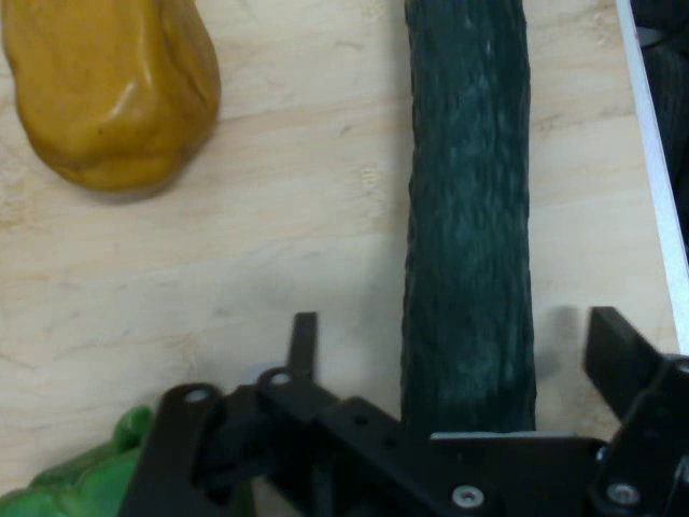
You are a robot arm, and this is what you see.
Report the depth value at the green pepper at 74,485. about 162 millimetres
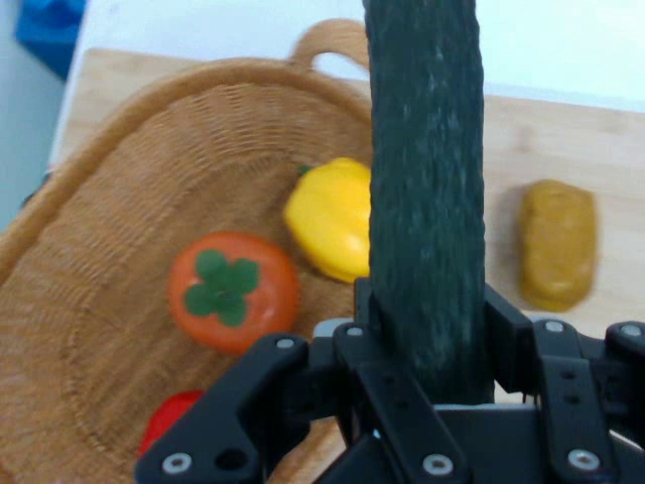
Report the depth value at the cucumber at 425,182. about 157 millimetres
